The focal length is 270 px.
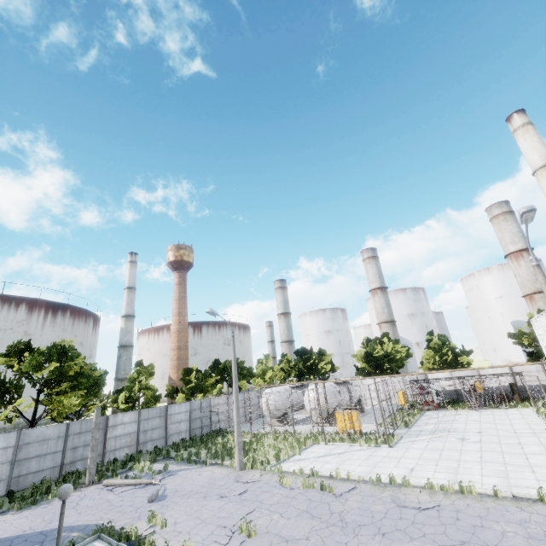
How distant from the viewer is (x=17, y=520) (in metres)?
13.7

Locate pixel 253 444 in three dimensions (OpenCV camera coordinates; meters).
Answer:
(-1.57, 13.98, 22.31)

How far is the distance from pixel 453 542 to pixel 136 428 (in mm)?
25351

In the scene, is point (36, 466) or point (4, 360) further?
point (4, 360)

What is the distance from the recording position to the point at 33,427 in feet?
70.2

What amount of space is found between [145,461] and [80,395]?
758 cm

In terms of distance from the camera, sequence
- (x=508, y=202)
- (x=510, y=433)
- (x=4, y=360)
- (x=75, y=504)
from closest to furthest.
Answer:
1. (x=75, y=504)
2. (x=510, y=433)
3. (x=4, y=360)
4. (x=508, y=202)

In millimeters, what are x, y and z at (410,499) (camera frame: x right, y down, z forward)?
(5749, 9451, 11391)

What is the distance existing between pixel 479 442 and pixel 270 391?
19538 millimetres

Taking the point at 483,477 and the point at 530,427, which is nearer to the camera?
the point at 483,477

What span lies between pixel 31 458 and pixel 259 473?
16354 millimetres

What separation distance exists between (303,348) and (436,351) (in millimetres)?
19900

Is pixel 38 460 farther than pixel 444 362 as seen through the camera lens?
No

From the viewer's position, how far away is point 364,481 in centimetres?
1368

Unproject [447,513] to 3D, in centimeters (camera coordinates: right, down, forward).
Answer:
(647, 890, 1012)

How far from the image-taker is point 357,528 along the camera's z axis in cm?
980

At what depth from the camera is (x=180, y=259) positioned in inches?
2955

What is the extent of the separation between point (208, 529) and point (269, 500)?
311 cm

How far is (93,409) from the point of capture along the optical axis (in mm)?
27906

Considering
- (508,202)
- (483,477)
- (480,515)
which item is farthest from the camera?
(508,202)

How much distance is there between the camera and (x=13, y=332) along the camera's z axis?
6581cm

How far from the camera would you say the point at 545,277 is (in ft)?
36.4

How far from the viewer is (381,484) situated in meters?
13.2
